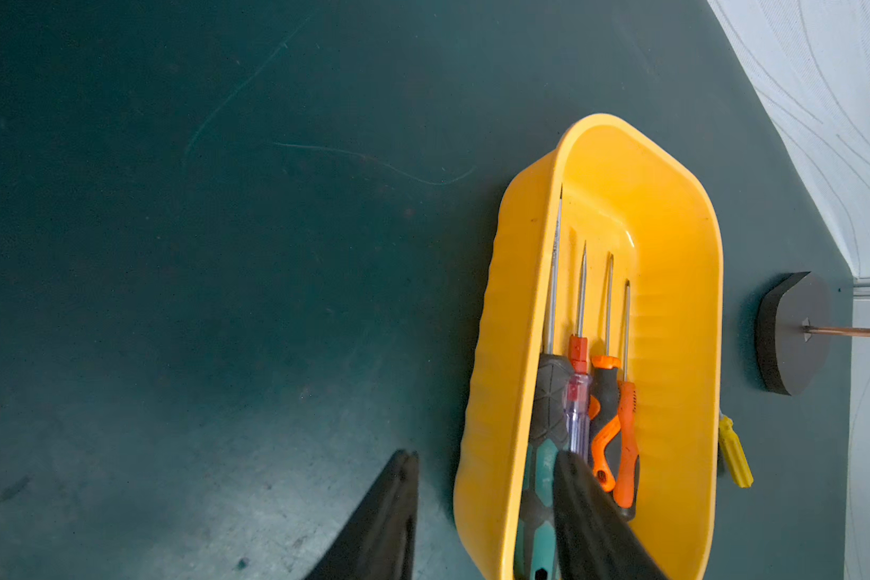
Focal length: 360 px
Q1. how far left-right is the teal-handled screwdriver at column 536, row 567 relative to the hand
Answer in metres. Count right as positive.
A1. 0.022

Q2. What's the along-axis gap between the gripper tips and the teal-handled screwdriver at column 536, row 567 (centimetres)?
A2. 2.6

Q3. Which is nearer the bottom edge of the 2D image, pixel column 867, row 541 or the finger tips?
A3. pixel column 867, row 541

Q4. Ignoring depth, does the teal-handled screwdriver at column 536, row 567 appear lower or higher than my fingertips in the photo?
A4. lower

